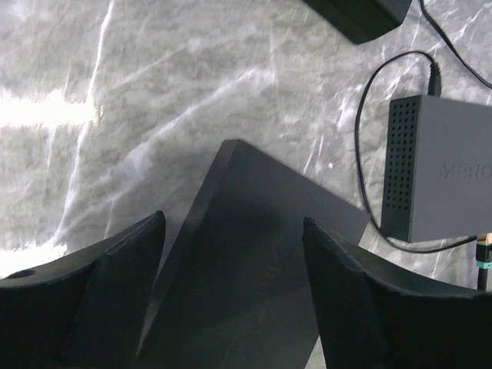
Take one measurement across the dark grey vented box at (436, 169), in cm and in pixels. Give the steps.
True size ~ 9.8 cm
Edge pixels: (436, 98), (436, 239)
Size in pixels = 239 - 98 = 141 px
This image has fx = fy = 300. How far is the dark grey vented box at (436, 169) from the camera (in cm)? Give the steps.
Distance from the camera = focal length * true size / size in pixels = 300 * 9.8 / 141 = 20.9 cm
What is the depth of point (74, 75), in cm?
13.7
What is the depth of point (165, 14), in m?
0.150
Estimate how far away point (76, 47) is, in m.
0.136
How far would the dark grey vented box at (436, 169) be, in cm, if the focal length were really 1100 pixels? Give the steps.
Distance from the camera = focal length * true size / size in pixels = 1100 * 9.8 / 141 = 76.5 cm
